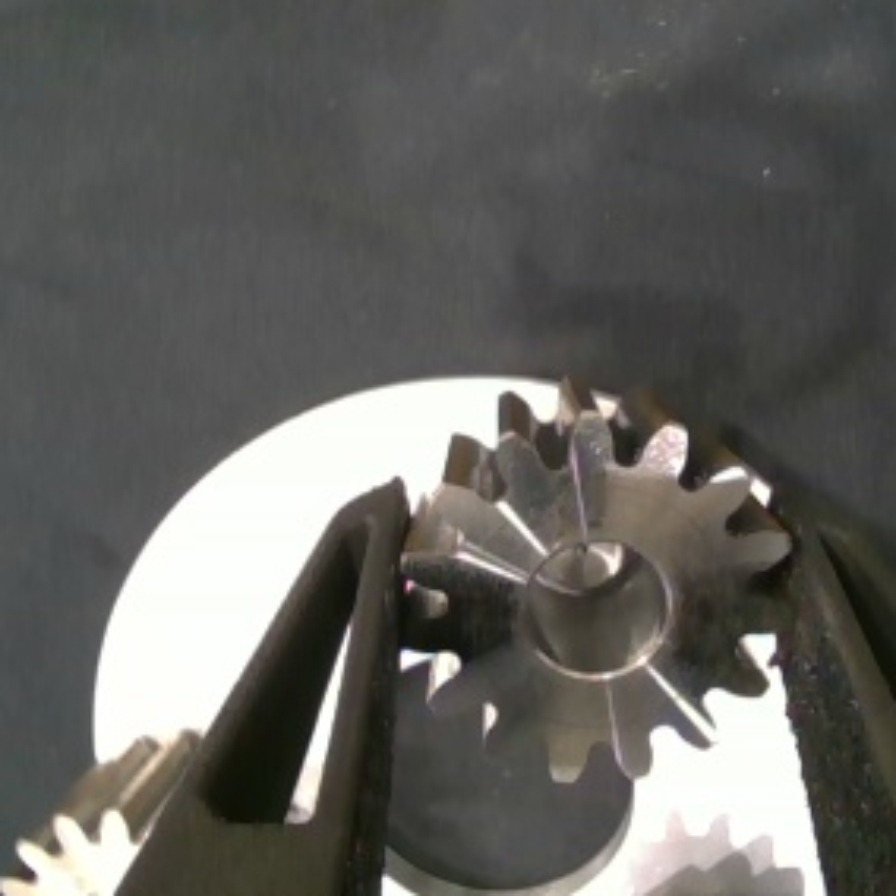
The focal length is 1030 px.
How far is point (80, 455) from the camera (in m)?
0.177
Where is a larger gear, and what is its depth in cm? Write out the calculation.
Location: (601, 547)
Edge pixels: (446, 487), (733, 692)
Span in the image = √((733 - 446)² + (692 - 487)²) = 353 px
Actual span ≈ 4.0 cm
Depth = focal length · actual span / span in the image = 1030 · 4.0 / 353 = 11.7 cm
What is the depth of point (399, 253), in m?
0.161
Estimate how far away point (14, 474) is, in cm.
17.9
